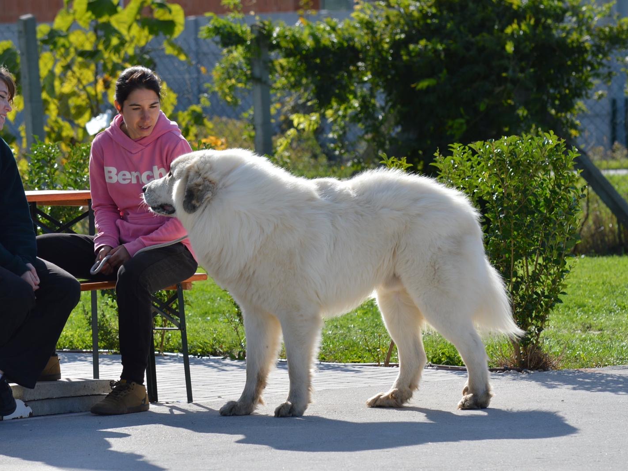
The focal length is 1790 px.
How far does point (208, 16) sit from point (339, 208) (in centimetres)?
1188

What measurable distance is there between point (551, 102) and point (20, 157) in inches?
253

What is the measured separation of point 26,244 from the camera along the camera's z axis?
33.2ft

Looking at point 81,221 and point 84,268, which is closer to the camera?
point 84,268

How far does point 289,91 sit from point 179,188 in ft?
42.4

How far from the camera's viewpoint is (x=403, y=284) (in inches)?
406

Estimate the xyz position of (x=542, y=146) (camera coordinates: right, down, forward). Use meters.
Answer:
(1.58, -0.61, 12.34)

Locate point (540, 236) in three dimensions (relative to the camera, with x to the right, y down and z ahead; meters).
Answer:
(1.57, 0.01, 12.41)

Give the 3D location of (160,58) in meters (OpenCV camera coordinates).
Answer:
(-2.30, -2.66, 26.81)

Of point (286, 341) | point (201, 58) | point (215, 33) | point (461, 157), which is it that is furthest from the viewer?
point (201, 58)

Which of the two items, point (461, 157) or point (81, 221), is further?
point (81, 221)

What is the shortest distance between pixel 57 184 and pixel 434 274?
287 inches

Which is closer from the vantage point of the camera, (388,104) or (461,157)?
(461,157)

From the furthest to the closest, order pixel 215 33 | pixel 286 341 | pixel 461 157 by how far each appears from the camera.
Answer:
pixel 215 33 > pixel 461 157 > pixel 286 341

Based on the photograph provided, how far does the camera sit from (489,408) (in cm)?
1010

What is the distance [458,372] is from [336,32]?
9498 mm

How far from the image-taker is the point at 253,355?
10.3 m

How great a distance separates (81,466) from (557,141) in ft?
19.1

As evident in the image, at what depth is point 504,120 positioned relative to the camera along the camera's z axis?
20846 mm

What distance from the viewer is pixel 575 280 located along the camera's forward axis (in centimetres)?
1926

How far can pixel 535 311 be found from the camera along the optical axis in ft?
40.7

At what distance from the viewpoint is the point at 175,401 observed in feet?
36.9

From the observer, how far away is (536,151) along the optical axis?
40.3ft
